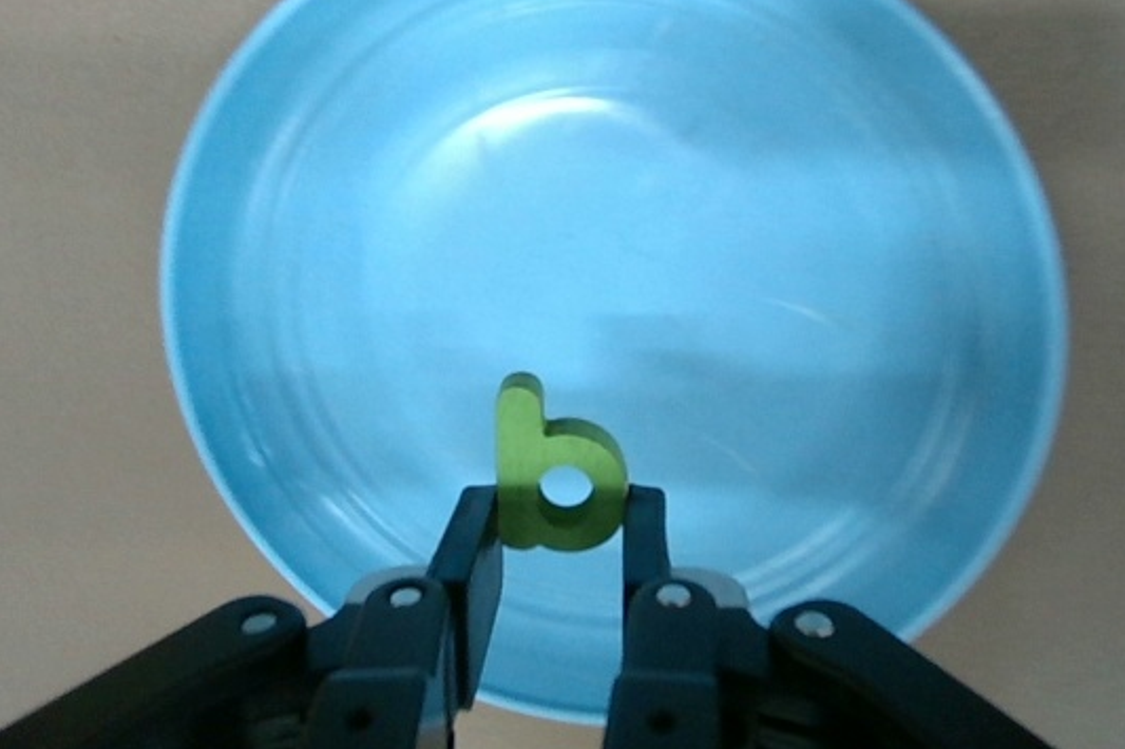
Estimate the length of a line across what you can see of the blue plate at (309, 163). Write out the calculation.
Real size ≈ 19.1 cm
Opposite edges: (165, 234), (1063, 276)
Size in pixels = √((1063 - 165)² + (276 - 234)²) = 899 px
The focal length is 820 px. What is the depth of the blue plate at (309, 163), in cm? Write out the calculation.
Distance = focal length × real size / size in pixels = 820 × 19.1 / 899 = 17.4 cm
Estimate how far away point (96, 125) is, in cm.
20.5
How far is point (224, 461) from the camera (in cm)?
20.0
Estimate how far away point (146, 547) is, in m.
0.244
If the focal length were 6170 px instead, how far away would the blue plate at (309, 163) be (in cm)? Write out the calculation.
Distance = focal length × real size / size in pixels = 6170 × 19.1 / 899 = 131.1 cm
